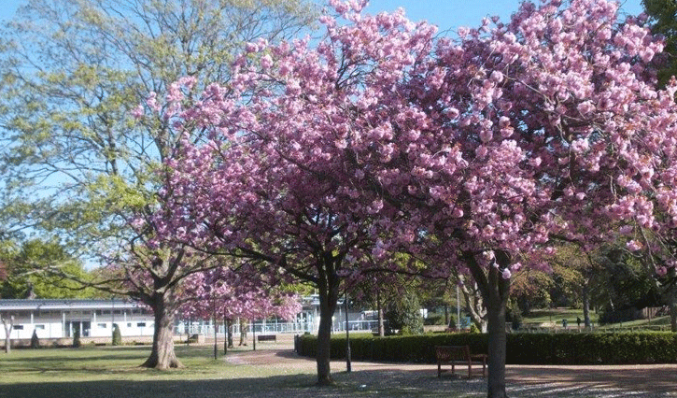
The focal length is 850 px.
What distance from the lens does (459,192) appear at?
13.2 metres

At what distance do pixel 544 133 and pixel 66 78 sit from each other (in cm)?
2030

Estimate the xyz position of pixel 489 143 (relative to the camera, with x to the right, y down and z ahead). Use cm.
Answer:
(235, -86, 1313)

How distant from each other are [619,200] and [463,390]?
815 cm

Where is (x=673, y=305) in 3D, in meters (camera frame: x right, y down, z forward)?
(13.44, 4.29, 33.78)

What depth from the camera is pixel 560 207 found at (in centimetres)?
1400

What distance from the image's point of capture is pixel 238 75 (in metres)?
15.2

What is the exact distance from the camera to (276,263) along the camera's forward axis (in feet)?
67.1

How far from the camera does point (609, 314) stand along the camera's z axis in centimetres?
6763

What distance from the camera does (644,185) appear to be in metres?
12.6

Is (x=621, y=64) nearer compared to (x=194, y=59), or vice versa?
(x=621, y=64)

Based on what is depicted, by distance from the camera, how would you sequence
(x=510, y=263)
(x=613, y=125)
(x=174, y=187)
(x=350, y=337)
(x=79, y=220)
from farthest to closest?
(x=350, y=337), (x=79, y=220), (x=174, y=187), (x=510, y=263), (x=613, y=125)

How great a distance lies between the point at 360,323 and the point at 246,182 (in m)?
62.6

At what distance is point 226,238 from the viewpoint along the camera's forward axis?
19.0m

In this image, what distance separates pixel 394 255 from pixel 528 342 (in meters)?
12.8

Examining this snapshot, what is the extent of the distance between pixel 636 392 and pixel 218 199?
984cm

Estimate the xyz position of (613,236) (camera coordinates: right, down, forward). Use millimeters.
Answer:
(4821, 662, 14762)

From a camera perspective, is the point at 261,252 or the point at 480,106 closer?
the point at 480,106

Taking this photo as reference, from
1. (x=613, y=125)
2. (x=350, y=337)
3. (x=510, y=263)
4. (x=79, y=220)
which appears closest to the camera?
(x=613, y=125)

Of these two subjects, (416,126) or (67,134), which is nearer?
(416,126)

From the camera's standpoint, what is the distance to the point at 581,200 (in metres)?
13.5

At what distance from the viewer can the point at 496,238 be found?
13.2 meters

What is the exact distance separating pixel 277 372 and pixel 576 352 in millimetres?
10246
